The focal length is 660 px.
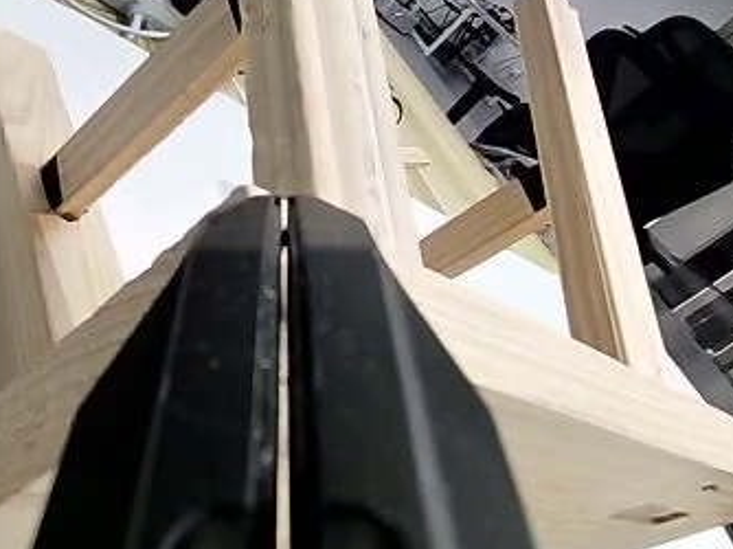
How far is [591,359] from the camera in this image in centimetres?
15.4

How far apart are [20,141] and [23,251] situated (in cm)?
5.0

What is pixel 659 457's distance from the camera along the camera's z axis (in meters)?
0.167

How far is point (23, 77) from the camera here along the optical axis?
26.8 centimetres

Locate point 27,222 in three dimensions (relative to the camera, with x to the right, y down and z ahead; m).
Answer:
(-0.119, -0.018, 0.221)

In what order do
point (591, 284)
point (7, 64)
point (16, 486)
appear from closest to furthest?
1. point (16, 486)
2. point (591, 284)
3. point (7, 64)

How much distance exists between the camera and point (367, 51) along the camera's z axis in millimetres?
141

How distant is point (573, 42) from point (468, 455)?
0.216 m

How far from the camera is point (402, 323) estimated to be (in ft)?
0.229

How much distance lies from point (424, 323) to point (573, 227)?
151mm

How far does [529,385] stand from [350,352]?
72mm

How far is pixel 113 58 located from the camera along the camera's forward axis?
1.335ft

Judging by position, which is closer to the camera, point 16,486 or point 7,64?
point 16,486

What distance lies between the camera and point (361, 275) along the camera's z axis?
74 mm

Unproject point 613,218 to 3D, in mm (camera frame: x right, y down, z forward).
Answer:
(75, -18, 214)

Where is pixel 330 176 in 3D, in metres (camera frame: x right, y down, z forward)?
(-0.006, -0.017, 0.116)

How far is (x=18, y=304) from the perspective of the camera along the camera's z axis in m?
0.218

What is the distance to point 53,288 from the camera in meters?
0.217

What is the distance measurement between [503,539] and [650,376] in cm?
13.6

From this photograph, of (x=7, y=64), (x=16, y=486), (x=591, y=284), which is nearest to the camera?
(x=16, y=486)

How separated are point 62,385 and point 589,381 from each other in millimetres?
105

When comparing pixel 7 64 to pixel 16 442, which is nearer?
pixel 16 442
